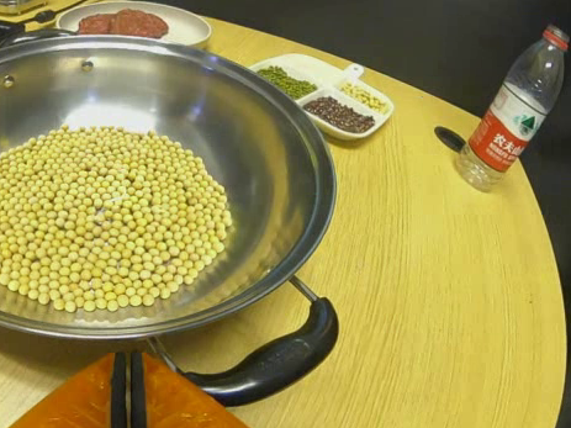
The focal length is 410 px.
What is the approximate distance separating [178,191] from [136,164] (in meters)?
0.04

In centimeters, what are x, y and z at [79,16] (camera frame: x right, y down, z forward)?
(-25.7, -31.3, 42.4)

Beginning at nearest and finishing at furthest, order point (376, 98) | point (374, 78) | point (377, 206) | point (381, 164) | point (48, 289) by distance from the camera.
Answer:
point (48, 289), point (377, 206), point (381, 164), point (376, 98), point (374, 78)

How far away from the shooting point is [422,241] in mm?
338

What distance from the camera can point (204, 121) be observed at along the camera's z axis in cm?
28.7

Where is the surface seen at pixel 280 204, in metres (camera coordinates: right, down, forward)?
(-0.003, -0.007, 0.241)

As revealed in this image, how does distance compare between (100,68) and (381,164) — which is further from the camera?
(381,164)

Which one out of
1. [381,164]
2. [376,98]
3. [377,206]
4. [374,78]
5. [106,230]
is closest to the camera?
[106,230]

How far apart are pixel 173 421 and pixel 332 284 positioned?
0.603 ft

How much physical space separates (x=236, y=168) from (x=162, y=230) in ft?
0.24

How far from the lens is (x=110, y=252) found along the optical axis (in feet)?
0.69

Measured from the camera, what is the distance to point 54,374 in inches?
6.22

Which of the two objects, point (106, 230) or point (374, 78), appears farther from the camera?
point (374, 78)

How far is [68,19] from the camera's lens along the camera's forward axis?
0.41m

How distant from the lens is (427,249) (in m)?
0.33

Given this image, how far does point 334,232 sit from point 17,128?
258mm

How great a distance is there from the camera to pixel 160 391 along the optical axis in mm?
113

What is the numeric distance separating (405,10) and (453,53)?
112 mm

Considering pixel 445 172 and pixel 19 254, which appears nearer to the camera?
pixel 19 254

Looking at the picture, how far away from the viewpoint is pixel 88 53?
25.6 centimetres

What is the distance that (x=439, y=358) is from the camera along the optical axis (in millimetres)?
255

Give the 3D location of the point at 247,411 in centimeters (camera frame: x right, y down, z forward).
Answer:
(-1.1, 11.8, 18.8)

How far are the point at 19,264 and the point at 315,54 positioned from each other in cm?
56.3
